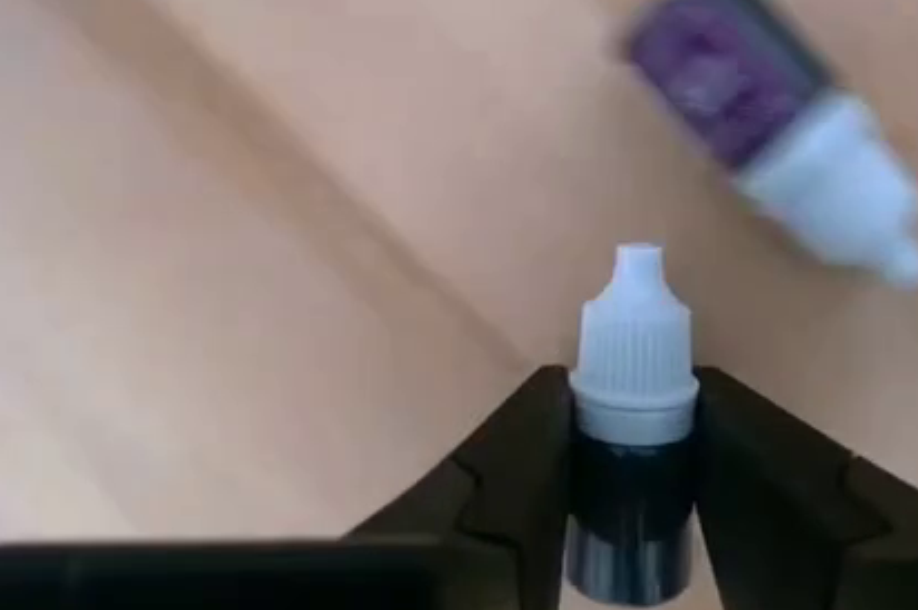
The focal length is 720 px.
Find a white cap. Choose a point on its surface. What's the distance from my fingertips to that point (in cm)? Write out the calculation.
Where the fingertips would meet: at (632, 406), depth ≈ 11.0 cm
White cap: at (631, 377), depth ≈ 9.1 cm
Ahead = object depth − fingertip depth = 9.1 − 11.0 = -1.9 cm
Right of the fingertips ≈ -0.2 cm
Down from the fingertips ≈ -0.7 cm
Distance = √(ahead² + right² + down²) = √((-1.9)² + (-0.2)² + (-0.7)²) = 2.0 cm
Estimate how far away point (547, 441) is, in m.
0.080
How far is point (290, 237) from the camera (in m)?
0.110
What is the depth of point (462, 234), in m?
0.106
